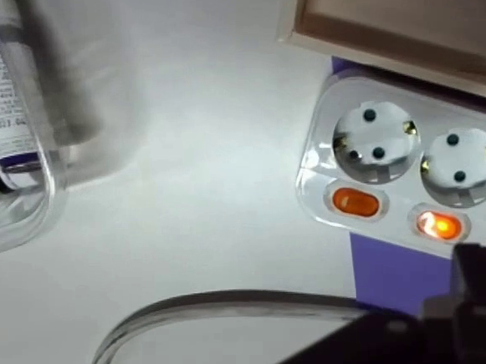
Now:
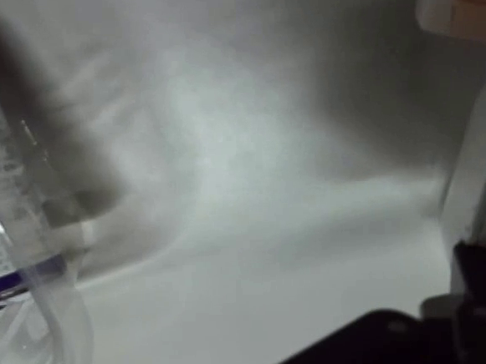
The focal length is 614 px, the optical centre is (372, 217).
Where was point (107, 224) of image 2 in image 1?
[86, 148]
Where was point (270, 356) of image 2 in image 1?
[183, 257]
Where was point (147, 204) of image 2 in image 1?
[113, 137]
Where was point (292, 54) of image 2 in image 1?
[212, 52]
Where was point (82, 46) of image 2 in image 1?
[88, 34]
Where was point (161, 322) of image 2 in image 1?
[112, 223]
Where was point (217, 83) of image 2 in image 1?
[165, 65]
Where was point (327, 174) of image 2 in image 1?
[229, 130]
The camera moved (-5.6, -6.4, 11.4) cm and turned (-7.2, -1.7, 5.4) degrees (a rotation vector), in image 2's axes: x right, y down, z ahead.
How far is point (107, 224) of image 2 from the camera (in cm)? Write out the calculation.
Match in image 1: (86, 148)
Lens distortion: small
Corrected for the turn = (86, 148) rotated by (7.2, 1.7, -5.4) degrees = (94, 97)
Shift in y = 97 − 224 = -127 px
Pixels from centre = 97 − 217 = -120 px
Depth = (focal length × move down − pixels from centre × move ahead) ÷ shift = (614 × (-6.4) − (-120) × 11.4) ÷ (-127) = (-3929.6 − (-1368)) ÷ (-127) = -2561.6 ÷ (-127) = 20.2 cm
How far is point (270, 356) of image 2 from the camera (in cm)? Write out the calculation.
Match in image 1: (183, 257)
Lens distortion: small
Corrected for the turn = (183, 257) rotated by (7.2, 1.7, -5.4) degrees = (204, 196)
Shift in y = 196 − 356 = -160 px
Pixels from centre = 196 − 217 = -21 px
Depth = (focal length × move down − pixels from centre × move ahead) ÷ shift = (614 × (-6.4) − (-21) × 11.4) ÷ (-160) = (-3929.6 − (-239.4)) ÷ (-160) = -3690.2 ÷ (-160) = 23.1 cm
